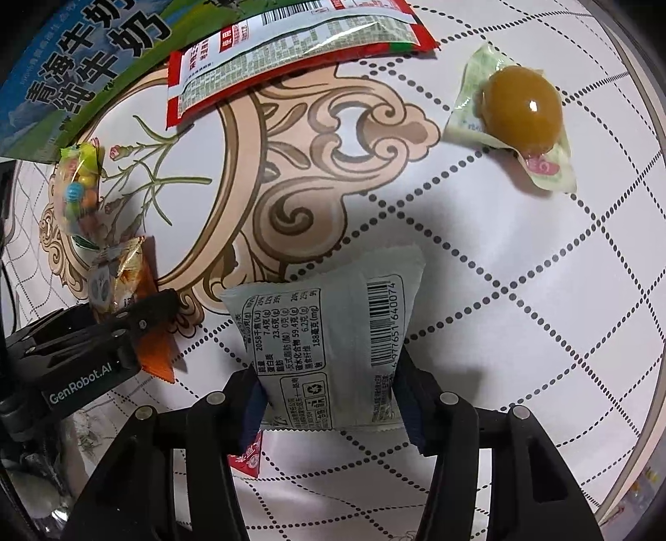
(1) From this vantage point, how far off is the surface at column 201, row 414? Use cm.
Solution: Its depth is about 6.4 centimetres.
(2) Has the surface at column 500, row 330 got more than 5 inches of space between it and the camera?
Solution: no
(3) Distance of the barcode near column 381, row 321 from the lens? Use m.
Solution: The camera is 0.088 metres from the barcode near column 381, row 321.
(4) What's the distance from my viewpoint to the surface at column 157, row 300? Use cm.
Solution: 12.8 centimetres or so.
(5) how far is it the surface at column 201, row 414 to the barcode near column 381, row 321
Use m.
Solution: Around 0.067 metres.
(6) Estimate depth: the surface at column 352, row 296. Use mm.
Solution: The camera is 88 millimetres from the surface at column 352, row 296.
